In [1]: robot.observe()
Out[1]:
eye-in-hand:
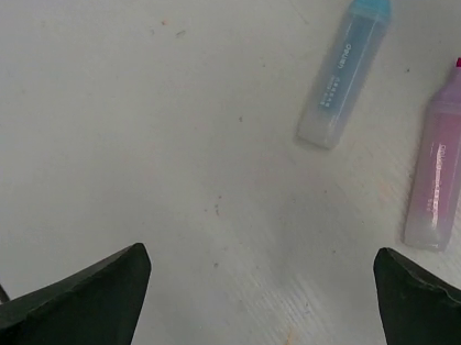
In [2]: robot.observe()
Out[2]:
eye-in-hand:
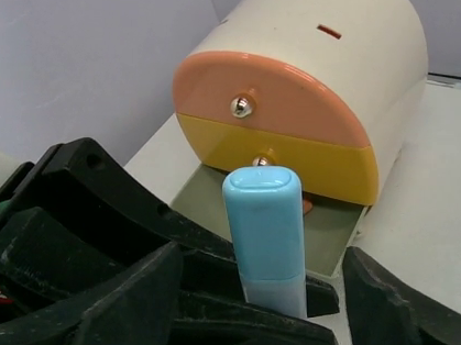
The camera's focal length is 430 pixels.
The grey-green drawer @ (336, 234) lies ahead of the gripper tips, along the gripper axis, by 213 millimeters.
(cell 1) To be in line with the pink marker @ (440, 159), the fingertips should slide 91 millimeters right.
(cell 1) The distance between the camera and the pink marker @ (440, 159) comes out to 226 millimeters.
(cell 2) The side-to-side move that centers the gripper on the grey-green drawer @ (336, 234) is 71 millimeters right.
